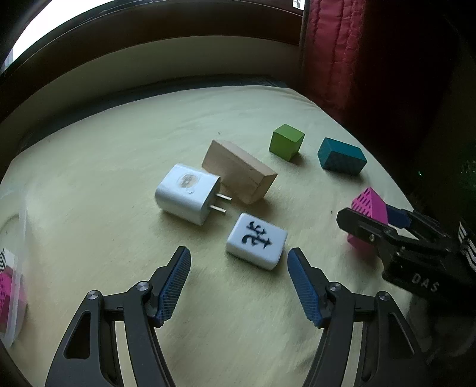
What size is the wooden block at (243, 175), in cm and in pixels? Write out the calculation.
Actual span: about 6.4 cm
Endpoints: (207, 151), (266, 191)
Span in pixels = sqrt((266 - 207)^2 + (191 - 151)^2) = 71 px
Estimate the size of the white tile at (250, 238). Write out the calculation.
Actual span: about 3.8 cm
Endpoints: (232, 230), (281, 252)
Span in pixels = sqrt((281 - 232)^2 + (252 - 230)^2) = 54 px
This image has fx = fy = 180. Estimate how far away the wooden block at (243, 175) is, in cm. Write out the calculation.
Depth = focal length * actual span / span in pixels = 180 * 6.4 / 71 = 16.2 cm
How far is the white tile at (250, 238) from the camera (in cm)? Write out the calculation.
Depth = focal length * actual span / span in pixels = 180 * 3.8 / 54 = 12.7 cm
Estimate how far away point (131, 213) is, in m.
0.146
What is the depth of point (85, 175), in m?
0.165
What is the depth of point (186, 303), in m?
0.110
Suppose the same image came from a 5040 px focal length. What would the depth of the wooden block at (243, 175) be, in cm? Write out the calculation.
Depth = focal length * actual span / span in pixels = 5040 * 6.4 / 71 = 454.3 cm
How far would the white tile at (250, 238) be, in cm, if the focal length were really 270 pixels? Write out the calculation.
Depth = focal length * actual span / span in pixels = 270 * 3.8 / 54 = 19.0 cm
